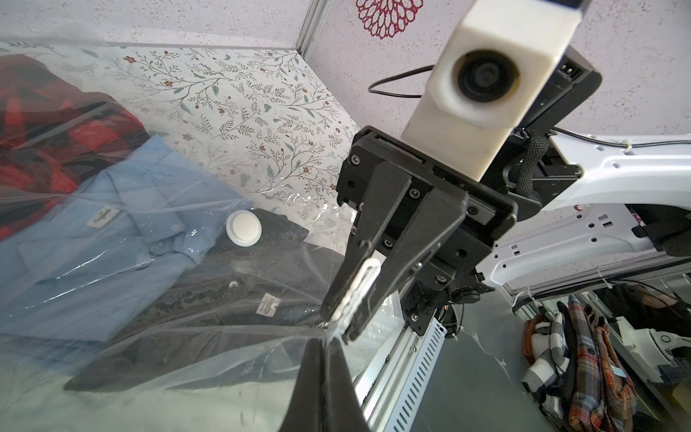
Prompt: how far is the light blue shirt @ (94,261) off the gripper centerline, left or right? Reply in plain English.
Response: From here, 28.5 centimeters left.

Prompt: Does the TCP fall short of the light blue shirt @ (94,261) after 10 centimeters along its heading? Yes or no?
Response: Yes.

